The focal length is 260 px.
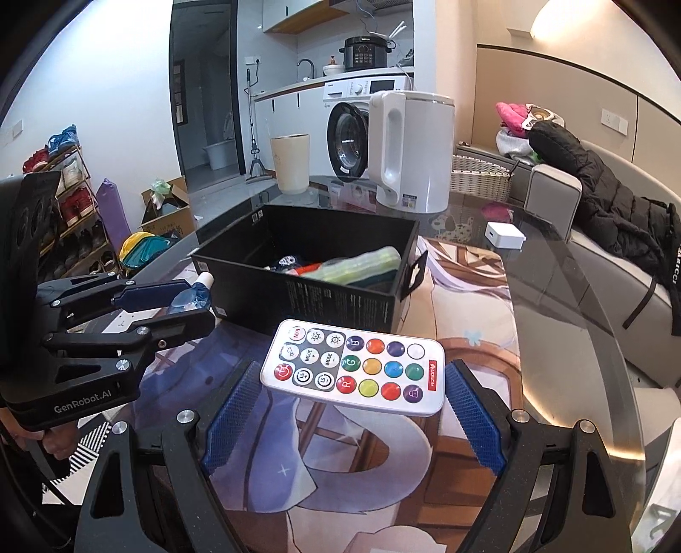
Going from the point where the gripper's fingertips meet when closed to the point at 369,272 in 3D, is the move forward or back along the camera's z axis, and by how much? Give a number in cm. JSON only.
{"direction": "forward", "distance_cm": 5.8}

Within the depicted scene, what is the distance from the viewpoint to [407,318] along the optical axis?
0.778 feet

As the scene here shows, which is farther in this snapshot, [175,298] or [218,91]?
[218,91]

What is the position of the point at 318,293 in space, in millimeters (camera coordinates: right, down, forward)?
(-22, -1, 166)

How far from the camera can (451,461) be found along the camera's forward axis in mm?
135

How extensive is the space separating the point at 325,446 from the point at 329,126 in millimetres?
1596

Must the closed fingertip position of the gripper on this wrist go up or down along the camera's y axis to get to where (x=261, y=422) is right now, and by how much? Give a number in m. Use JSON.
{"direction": "down", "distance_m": 0.052}

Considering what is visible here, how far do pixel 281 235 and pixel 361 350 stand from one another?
0.21 meters

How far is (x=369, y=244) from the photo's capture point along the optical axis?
0.862 ft

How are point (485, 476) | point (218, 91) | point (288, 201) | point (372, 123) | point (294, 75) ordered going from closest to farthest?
point (485, 476) → point (372, 123) → point (288, 201) → point (294, 75) → point (218, 91)

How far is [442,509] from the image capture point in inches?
4.32

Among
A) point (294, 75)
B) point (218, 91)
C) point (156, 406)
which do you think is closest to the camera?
point (156, 406)

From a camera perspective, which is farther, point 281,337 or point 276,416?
point 276,416

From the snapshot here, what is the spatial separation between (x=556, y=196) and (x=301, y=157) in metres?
0.76

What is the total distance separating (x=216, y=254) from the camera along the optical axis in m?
0.22

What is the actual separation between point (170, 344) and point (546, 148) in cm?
121.0

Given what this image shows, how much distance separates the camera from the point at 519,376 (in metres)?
0.18

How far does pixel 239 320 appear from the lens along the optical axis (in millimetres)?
224

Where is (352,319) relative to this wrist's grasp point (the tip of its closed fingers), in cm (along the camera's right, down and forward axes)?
(-0.1, -2.0, 4.2)

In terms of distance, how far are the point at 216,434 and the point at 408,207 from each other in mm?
447

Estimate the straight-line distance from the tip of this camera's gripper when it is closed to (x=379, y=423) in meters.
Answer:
0.06

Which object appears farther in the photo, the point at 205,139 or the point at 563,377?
the point at 205,139

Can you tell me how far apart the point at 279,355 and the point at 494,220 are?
1.551ft

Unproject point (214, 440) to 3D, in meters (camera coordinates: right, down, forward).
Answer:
(-0.043, 0.045, 0.063)

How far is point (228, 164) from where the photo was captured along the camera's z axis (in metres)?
2.93

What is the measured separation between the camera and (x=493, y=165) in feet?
3.17

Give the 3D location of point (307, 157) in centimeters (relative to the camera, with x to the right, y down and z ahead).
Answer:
(-9.3, -28.4, 48.3)
